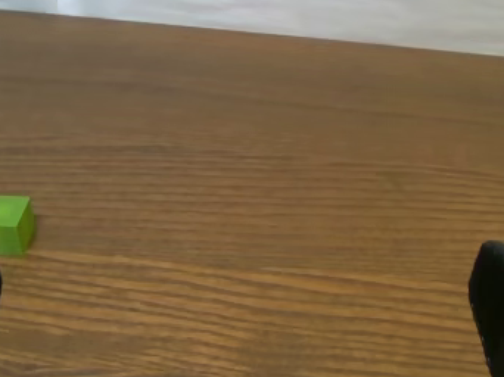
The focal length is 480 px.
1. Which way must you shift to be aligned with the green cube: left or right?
left
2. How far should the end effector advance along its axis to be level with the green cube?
about 15.4 centimeters
